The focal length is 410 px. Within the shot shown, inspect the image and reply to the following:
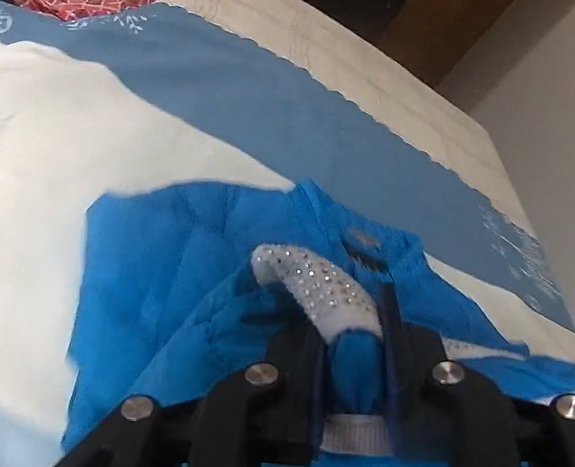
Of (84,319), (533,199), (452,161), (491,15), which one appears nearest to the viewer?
(84,319)

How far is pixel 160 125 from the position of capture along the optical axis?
395mm

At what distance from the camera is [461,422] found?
0.205 feet

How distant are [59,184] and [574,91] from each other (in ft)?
6.416

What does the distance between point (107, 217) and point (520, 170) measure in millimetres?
1809

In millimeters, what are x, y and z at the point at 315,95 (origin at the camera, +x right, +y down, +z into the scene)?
(41, -223, 628)

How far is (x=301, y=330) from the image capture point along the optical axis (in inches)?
3.91

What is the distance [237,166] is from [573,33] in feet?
6.771

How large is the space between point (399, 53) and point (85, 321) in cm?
270.5

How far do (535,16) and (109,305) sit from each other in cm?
260.5

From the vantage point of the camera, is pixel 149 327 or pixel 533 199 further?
pixel 533 199

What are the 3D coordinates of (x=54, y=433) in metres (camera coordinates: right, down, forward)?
(-0.145, 0.121, 0.192)

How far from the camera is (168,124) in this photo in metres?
0.402

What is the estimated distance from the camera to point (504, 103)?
1.872 meters

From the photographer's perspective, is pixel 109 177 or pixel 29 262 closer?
pixel 29 262

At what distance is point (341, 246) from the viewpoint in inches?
15.83

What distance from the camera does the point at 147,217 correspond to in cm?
27.2

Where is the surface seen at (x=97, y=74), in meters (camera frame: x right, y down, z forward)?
(-0.211, -0.163, 0.377)

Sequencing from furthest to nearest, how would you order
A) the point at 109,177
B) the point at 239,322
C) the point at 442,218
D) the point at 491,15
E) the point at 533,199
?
1. the point at 491,15
2. the point at 533,199
3. the point at 442,218
4. the point at 109,177
5. the point at 239,322

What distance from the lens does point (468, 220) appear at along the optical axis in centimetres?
65.8

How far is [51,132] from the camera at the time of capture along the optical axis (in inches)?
12.22

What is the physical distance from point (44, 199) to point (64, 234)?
0.114 feet
